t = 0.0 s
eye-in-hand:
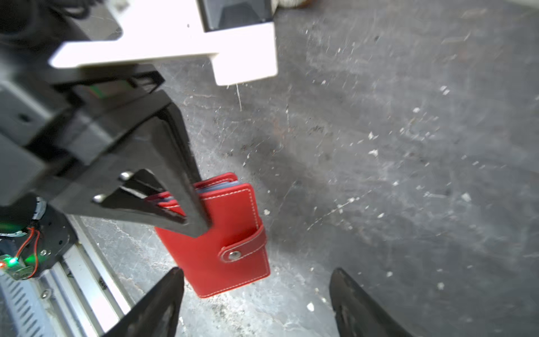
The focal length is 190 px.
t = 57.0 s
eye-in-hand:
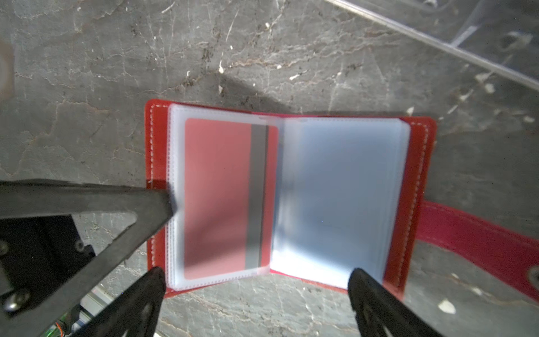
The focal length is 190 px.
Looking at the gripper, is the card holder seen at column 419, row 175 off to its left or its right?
Right
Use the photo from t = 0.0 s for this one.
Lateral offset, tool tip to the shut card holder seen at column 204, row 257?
Left 41 millimetres
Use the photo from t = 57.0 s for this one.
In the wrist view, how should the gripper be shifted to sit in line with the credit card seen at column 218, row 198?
Left 20 millimetres, up 27 millimetres
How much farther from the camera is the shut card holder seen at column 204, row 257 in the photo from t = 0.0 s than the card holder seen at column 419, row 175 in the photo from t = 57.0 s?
51 millimetres
